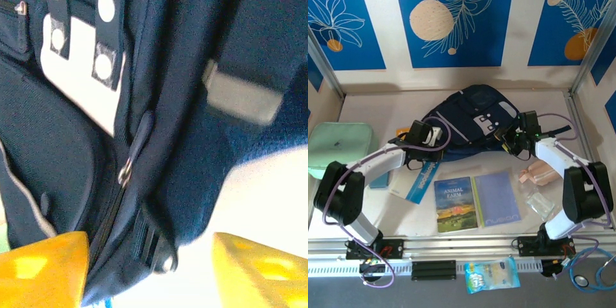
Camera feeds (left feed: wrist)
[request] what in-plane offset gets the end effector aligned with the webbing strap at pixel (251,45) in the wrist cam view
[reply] 1.4 in to the right, then 2.6 in up
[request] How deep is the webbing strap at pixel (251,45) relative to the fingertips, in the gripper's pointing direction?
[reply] 1.1 in
